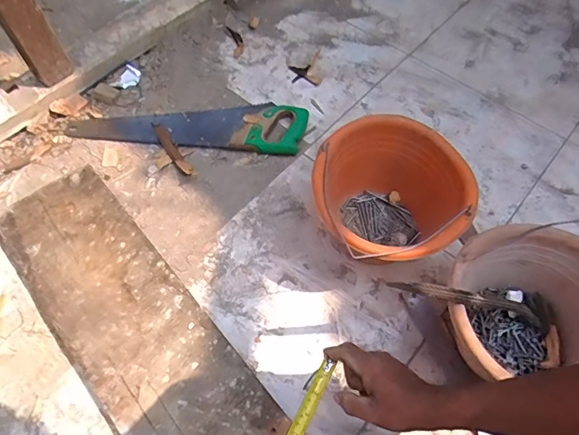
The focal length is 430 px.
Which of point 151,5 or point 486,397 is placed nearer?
point 486,397

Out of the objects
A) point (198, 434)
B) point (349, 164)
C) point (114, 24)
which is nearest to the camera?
point (198, 434)

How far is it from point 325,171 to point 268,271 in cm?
21.3

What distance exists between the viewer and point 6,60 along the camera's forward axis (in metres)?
1.027

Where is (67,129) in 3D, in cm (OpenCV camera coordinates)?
(-47.1, -18.7, 91.2)

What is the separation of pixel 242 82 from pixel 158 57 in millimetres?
219

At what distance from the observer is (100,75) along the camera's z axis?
0.957 metres

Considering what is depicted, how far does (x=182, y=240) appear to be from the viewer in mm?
781

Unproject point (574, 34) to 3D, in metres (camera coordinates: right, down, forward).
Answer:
(0.691, -0.444, 1.042)

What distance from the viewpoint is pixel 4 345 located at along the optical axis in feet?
2.278

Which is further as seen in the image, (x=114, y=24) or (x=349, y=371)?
(x=114, y=24)

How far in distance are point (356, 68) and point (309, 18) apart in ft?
0.712

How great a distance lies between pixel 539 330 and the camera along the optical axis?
683mm

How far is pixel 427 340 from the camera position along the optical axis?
68.8 centimetres

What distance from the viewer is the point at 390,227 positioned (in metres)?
0.799

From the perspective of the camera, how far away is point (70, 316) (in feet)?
2.302

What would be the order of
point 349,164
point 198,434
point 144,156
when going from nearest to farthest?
point 198,434
point 349,164
point 144,156

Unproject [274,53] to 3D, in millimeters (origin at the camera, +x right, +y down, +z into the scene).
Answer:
(-35, -396, 1039)

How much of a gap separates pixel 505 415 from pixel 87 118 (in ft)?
3.022

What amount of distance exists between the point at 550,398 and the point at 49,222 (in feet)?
2.582

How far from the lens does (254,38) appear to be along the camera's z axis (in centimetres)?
106.8

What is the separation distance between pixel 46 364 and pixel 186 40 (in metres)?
0.772

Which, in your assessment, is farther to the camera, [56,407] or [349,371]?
[56,407]
